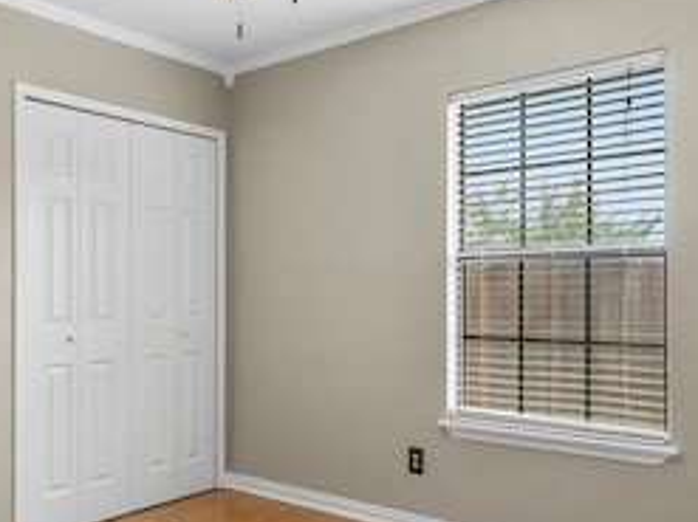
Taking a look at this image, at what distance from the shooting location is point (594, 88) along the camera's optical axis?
11.1ft

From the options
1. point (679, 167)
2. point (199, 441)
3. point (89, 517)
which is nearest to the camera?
point (679, 167)

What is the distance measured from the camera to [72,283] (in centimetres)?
371

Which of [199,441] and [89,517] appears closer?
[89,517]

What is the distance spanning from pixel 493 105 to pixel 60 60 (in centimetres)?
210

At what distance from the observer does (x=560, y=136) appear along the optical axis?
136 inches

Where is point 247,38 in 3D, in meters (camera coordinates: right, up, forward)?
(-0.57, 1.21, 4.17)

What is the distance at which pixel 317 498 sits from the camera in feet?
13.5

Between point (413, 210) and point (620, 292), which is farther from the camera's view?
point (413, 210)

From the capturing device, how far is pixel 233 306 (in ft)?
15.0

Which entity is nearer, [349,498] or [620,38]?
[620,38]

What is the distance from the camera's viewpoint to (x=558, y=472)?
335cm

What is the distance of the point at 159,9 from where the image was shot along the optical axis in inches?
146

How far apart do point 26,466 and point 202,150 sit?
201 cm

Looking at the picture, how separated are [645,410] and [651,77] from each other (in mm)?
1340

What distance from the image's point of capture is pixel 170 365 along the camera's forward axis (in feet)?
13.9

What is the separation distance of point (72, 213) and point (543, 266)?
2.27 meters

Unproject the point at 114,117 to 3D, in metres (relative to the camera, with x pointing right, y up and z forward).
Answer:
(-1.24, 0.75, 3.93)

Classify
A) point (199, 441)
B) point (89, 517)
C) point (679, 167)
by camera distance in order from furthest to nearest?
point (199, 441), point (89, 517), point (679, 167)

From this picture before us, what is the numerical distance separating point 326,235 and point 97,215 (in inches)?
47.8

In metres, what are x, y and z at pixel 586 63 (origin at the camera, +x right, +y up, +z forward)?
(0.97, 0.82, 3.35)

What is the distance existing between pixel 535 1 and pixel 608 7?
333mm

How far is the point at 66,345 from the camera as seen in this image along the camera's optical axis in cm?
367
